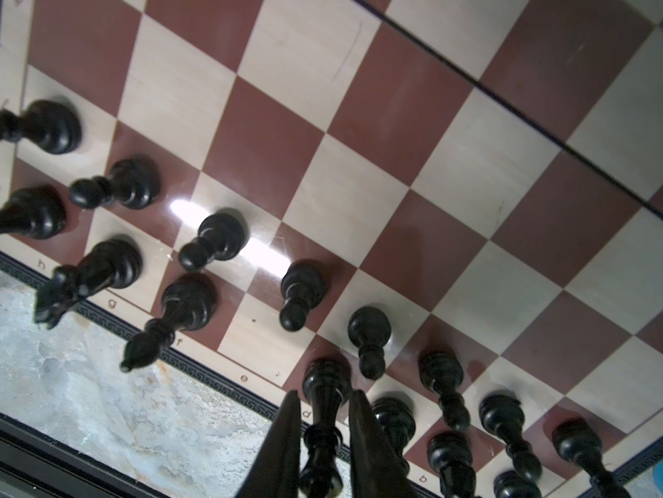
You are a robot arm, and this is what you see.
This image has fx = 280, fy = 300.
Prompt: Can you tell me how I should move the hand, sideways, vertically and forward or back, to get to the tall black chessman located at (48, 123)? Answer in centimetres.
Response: left 8 centimeters, up 8 centimeters, forward 3 centimeters

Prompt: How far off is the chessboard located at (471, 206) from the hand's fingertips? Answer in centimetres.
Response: about 8 centimeters

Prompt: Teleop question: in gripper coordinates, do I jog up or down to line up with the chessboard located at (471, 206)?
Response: up

